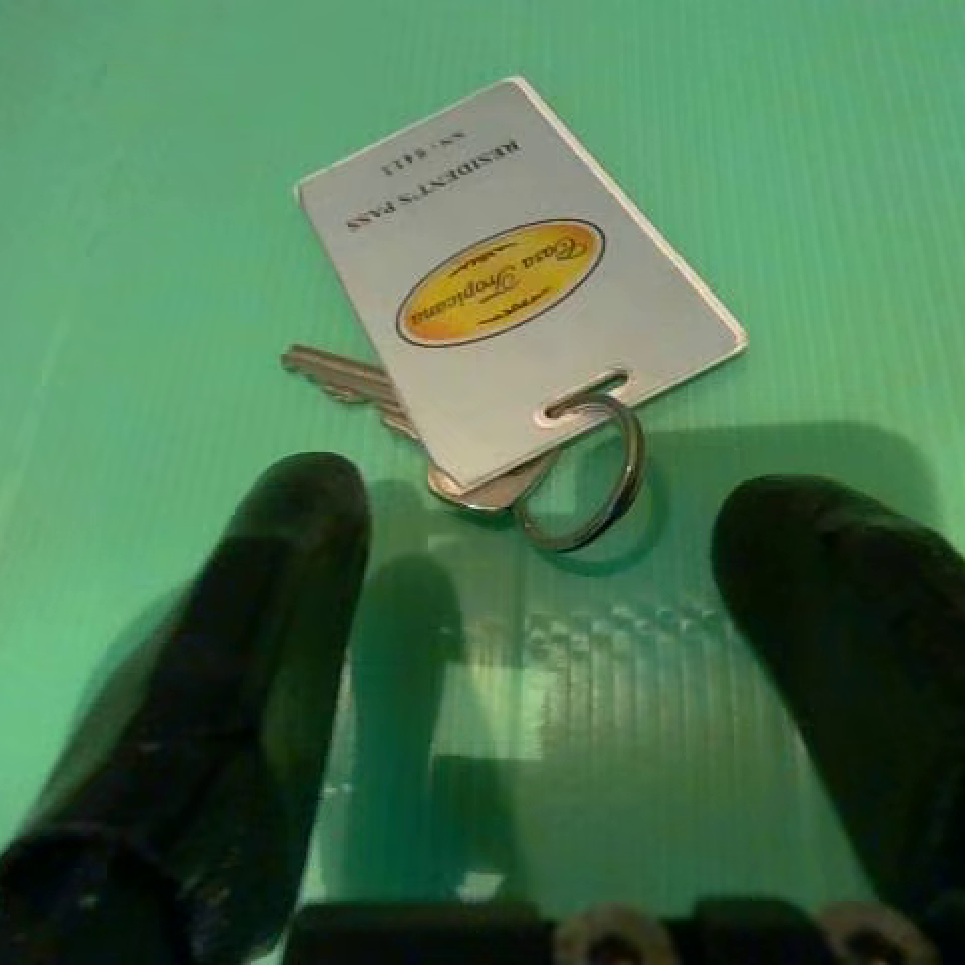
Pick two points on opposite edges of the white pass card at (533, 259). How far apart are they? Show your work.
Real span ≈ 5.0 cm
Opposite edges: (375, 340), (637, 207)
Span in pixels = √((637 − 375)² + (340 − 207)²) = 294 px
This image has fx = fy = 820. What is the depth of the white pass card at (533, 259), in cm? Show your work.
Depth = focal length × real span ÷ span in pixels = 820 × 5.0 ÷ 294 = 13.9 cm
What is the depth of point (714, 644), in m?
0.104
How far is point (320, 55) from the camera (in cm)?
18.8
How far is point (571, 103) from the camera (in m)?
0.159
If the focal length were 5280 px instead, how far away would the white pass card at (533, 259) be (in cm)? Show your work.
Depth = focal length × real span ÷ span in pixels = 5280 × 5.0 ÷ 294 = 89.8 cm
